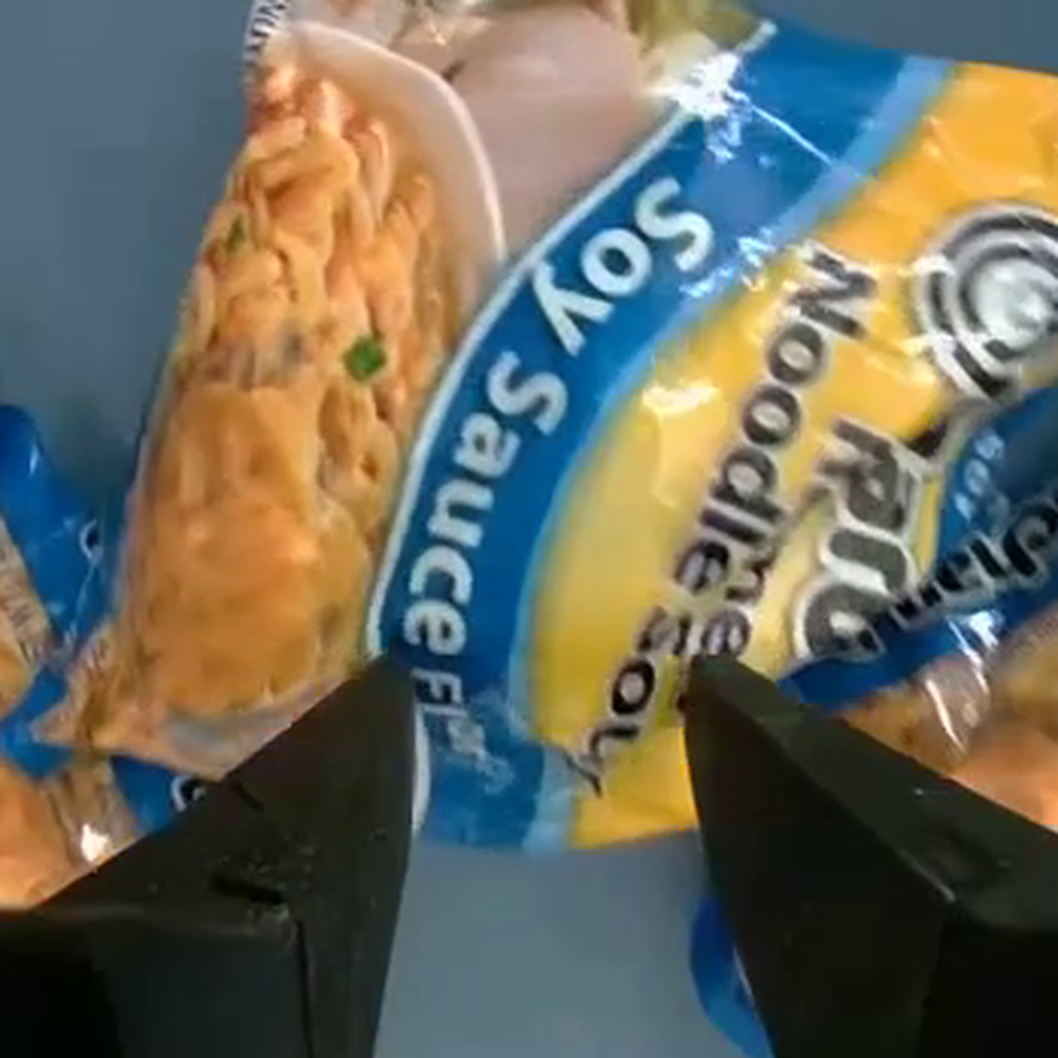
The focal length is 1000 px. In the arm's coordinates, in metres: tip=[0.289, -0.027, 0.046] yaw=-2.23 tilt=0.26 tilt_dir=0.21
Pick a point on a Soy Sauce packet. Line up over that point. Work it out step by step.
Soy Sauce packet: pixel (638, 483)
Where the gripper would land: (583, 704)
Error right in the image ≈ 0.005 m
Error up in the image ≈ 0.024 m
Image right, in the arm's axes = (cos(yaw), sin(yaw)) = (cos(-2.23), sin(-2.23)) = (-0.612, -0.790)
Image up, in the arm's axes = (-sin(yaw), cos(yaw)) = (0.790, -0.612)
Move = error right × image right + error up × image up = 0.005 × (-0.612, -0.790) + 0.024 × (0.790, -0.612) = (0.016, -0.019) m
Goal = tip + move = (0.289, -0.027) + (0.016, -0.019) = (0.305, -0.046) m
Distance to move = √(0.016² + (-0.019)²) = 0.025 m
Already lined up (within 0.02 m)? 0.025 ≥ 0.02, so no
